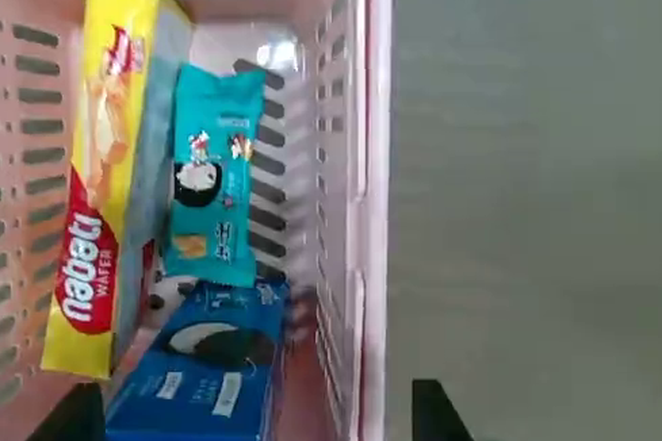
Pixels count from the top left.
**Suppose a person claims the blue cookie pack at 188,418 is farther from the lens than the teal packet at 218,110. Is that person right or wrong?**
wrong

**From the camera's perspective, if the gripper moves sideways to knock the yellow-orange pack at 137,30 aside, is the gripper side closest to the yellow-orange pack at 137,30 its left or right?**
left

**If the image were rotated 180 degrees, which side would the teal packet at 218,110 be on, left or right?**
right

**If the only one of the blue cookie pack at 188,418 and the teal packet at 218,110 left unmoved is the one nearest the lens, is the teal packet at 218,110 left unmoved?**
no

**If objects were handed over in order from the top of the image to the bottom, which of the blue cookie pack at 188,418 or the yellow-orange pack at 137,30 would be handed over last?**
the blue cookie pack

